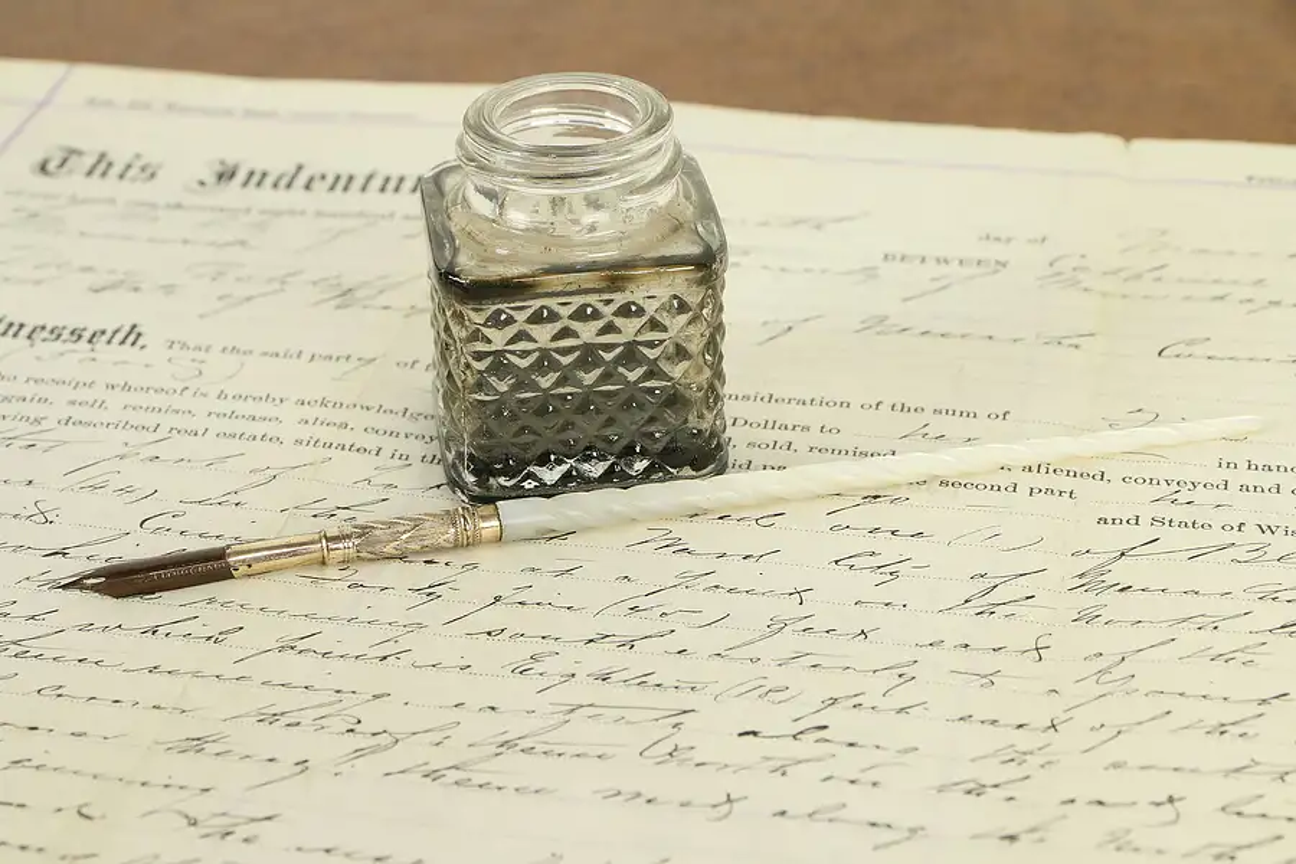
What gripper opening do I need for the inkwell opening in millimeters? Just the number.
32
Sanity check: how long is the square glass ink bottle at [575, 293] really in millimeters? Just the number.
61
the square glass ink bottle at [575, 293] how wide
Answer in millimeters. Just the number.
42
